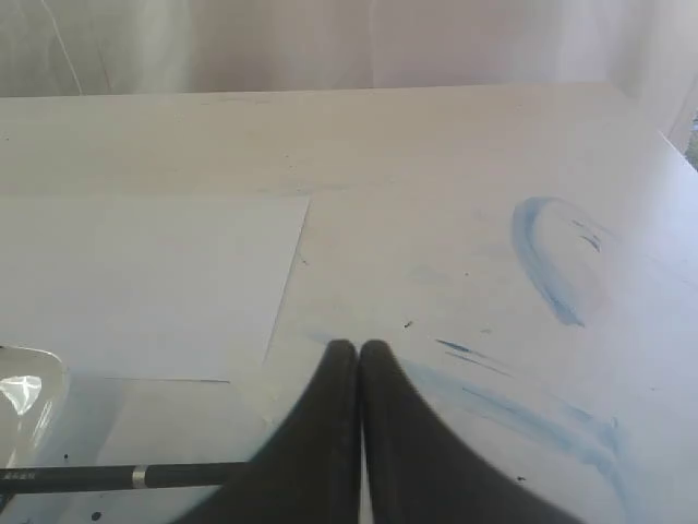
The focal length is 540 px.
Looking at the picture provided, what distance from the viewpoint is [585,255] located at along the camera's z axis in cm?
39.6

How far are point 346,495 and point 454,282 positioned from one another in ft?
1.04

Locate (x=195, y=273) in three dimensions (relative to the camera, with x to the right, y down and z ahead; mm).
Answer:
(-114, 25, 406)

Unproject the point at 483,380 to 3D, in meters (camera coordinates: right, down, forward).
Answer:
(0.078, 0.080, 0.308)

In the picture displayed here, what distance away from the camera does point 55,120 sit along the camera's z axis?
0.68 m

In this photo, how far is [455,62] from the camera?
0.76 m

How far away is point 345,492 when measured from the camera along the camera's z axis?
69mm

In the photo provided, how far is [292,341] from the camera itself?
1.124 ft

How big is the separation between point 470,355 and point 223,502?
27.7 centimetres

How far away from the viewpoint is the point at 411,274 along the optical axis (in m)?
0.39

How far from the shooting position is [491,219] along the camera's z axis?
0.44 m

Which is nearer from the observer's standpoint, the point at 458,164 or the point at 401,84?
the point at 458,164

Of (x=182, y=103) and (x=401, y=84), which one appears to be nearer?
(x=182, y=103)

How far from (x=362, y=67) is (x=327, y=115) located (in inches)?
6.65

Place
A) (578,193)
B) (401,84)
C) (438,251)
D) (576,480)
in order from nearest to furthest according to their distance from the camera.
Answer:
(576,480) < (438,251) < (578,193) < (401,84)

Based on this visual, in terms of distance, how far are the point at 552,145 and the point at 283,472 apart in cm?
53.5

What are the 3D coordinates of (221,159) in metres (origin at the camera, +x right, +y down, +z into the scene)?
(-0.131, -0.083, 0.563)

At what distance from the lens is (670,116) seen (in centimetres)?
77.1

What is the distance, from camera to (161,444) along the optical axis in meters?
0.29

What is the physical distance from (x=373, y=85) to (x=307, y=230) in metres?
0.41

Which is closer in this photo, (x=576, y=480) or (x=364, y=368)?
(x=364, y=368)

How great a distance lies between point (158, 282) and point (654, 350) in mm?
332

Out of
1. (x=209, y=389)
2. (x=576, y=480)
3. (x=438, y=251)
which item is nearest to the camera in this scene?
(x=576, y=480)
